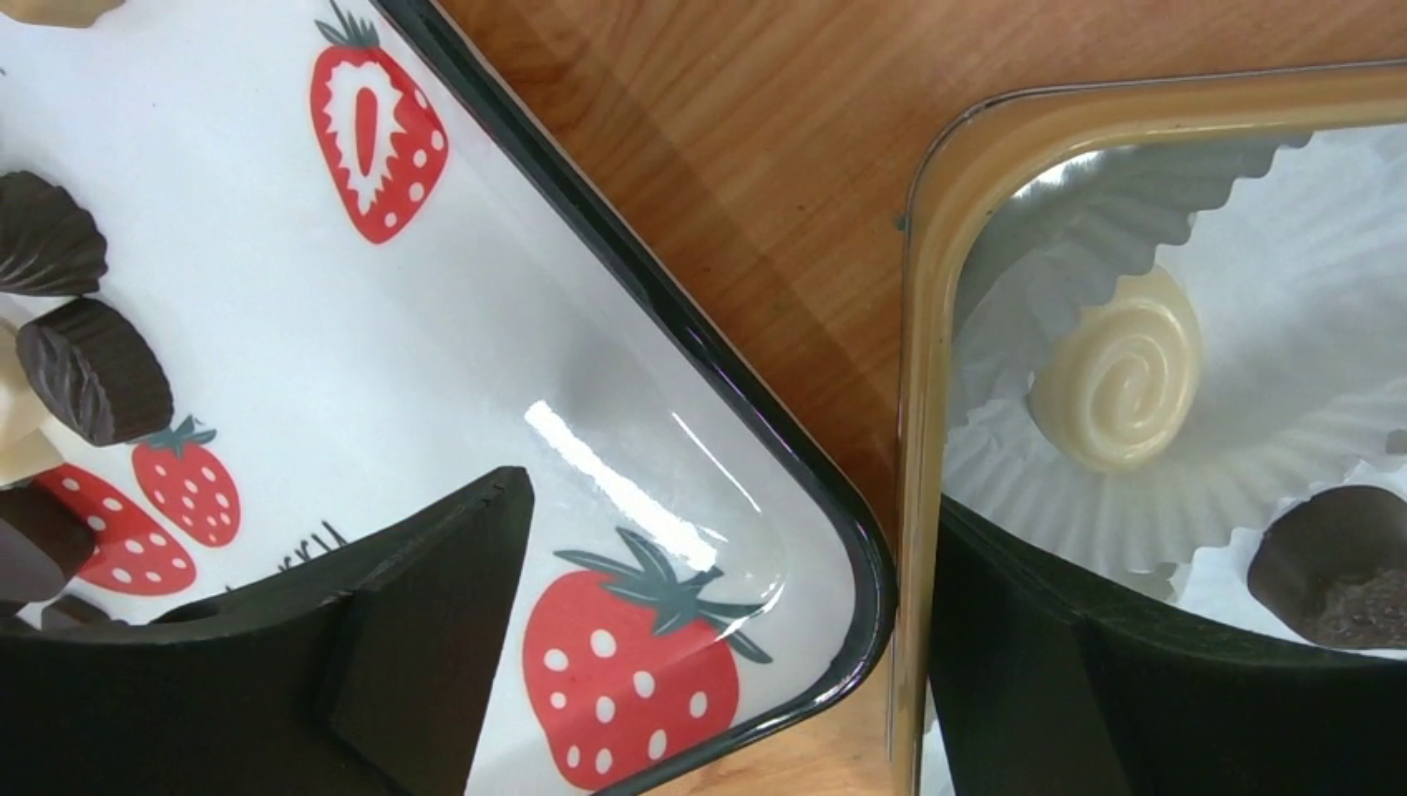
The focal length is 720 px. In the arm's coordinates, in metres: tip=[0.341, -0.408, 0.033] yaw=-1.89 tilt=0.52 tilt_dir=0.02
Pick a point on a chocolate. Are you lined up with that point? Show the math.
Chocolate: at (90, 364)
Going straight down, the gripper lands at: (722, 472)
Gap right in the image ≈ -0.148 m
Gap up in the image ≈ 0.018 m
Image right, in the arm's axes = (cos(yaw), sin(yaw)) = (cos(-1.89), sin(-1.89)) = (-0.314, -0.949)
Image up, in the arm's axes = (-sin(yaw), cos(yaw)) = (0.949, -0.314)
Move = gap right × image right + gap up × image up = -0.148 × (-0.314, -0.949) + 0.018 × (0.949, -0.314) = (0.064, 0.135) m
New position = tip + move = (0.341, -0.408) + (0.064, 0.135) = (0.405, -0.273) m
Distance to move = √(0.064² + 0.135²) = 0.149 m
Lined up (within 0.02 m)? 0.149 ≥ 0.02, so no
